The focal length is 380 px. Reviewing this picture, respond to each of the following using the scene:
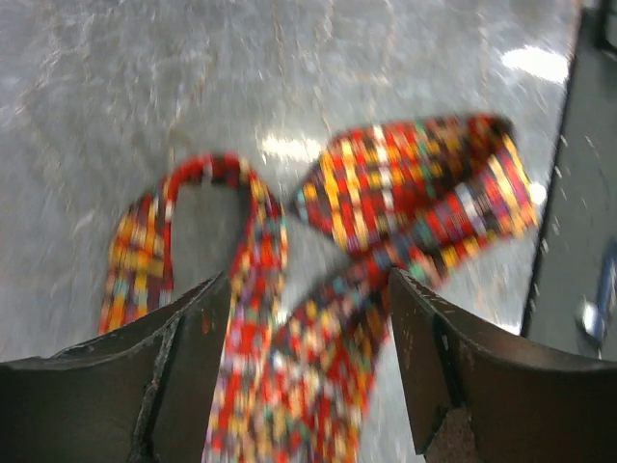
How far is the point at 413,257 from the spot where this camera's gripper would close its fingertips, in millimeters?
85

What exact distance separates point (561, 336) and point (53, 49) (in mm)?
371

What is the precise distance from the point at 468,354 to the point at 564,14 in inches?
11.65

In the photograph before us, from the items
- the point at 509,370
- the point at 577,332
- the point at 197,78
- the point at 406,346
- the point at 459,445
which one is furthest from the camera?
the point at 577,332

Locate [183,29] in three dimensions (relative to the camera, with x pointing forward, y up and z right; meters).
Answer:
(0.205, 0.111, -0.071)

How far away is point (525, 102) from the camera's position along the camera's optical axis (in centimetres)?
26.0

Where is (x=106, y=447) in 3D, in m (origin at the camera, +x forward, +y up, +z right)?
(0.064, -0.037, -0.036)

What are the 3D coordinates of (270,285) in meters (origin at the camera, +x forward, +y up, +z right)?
(0.219, -0.030, -0.025)

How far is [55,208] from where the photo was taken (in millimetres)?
196

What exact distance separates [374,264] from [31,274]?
7.23 inches

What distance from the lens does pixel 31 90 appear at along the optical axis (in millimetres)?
190

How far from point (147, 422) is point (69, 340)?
0.531ft

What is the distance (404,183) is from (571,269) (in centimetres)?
15.3

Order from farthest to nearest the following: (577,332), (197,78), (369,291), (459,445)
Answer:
(577,332)
(369,291)
(197,78)
(459,445)

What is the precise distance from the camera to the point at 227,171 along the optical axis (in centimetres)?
21.0

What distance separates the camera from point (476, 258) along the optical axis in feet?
0.85

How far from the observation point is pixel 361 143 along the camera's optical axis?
227mm

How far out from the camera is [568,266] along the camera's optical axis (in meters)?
0.28

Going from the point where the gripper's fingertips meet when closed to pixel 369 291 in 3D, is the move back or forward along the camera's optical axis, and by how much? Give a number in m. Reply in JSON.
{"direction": "forward", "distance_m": 0.082}

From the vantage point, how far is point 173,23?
203 mm

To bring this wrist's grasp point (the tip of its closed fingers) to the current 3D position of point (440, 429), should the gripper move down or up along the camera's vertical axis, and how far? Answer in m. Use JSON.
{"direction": "down", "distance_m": 0.029}

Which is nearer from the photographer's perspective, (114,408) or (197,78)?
(114,408)

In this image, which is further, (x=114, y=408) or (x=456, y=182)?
(x=456, y=182)

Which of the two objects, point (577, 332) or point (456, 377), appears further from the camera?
point (577, 332)

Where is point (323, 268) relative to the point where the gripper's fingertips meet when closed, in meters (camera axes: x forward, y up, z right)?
(0.084, -0.003, 0.007)

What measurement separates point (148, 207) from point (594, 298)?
1.041ft

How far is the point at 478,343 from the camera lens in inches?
3.10
